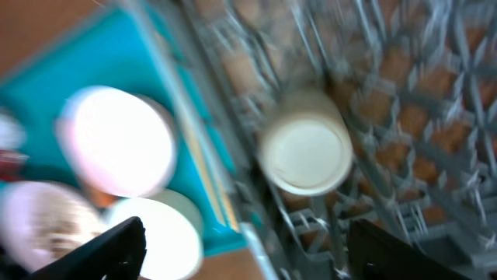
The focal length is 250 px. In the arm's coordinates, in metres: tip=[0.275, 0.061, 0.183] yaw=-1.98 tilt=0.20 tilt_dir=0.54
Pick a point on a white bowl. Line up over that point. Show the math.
White bowl: pixel (306, 155)
Where the gripper would land: (265, 157)
Gap right in the image ≈ 0.026 m
Gap up in the image ≈ 0.004 m
Image right, in the arm's axes = (cos(yaw), sin(yaw)) = (cos(-1.98), sin(-1.98)) = (-0.398, -0.917)
Image up, in the arm's axes = (-sin(yaw), cos(yaw)) = (0.917, -0.398)
Move = gap right * image right + gap up * image up = 0.026 * (-0.398, -0.917) + 0.004 * (0.917, -0.398) = (-0.007, -0.025) m
Target = tip + move = (0.275, 0.061) + (-0.007, -0.025) = (0.268, 0.036) m
Distance to move = sqrt((-0.007)^2 + (-0.025)^2) = 0.026 m
Lined up before the move (within 0.02 m)? 0.026 >= 0.02, so no
